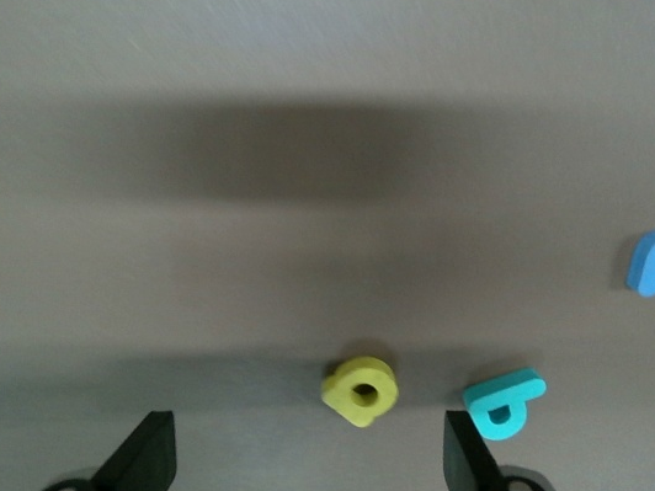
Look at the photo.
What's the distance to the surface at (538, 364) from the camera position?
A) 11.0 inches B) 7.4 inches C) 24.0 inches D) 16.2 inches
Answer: B
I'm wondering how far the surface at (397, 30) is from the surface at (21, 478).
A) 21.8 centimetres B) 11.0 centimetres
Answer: A
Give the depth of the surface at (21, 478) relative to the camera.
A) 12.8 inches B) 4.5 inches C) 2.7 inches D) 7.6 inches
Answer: D
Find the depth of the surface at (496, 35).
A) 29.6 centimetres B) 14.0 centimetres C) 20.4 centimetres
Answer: B
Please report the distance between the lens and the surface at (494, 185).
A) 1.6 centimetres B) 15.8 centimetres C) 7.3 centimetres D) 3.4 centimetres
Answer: B
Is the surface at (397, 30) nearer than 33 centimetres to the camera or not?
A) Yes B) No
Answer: A
